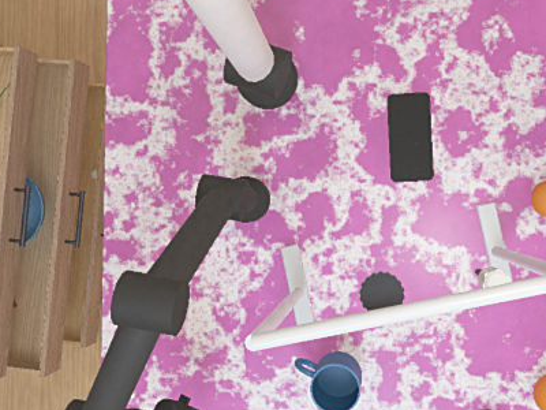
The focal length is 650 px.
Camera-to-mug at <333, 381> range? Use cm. Approximately 110.3 centimetres.
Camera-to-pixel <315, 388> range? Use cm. Approximately 106.7 centimetres.
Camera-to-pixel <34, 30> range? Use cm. Approximately 193.5 centimetres.
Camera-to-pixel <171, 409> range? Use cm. Approximately 89.7 centimetres.
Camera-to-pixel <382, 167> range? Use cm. Approximately 109.7 centimetres.
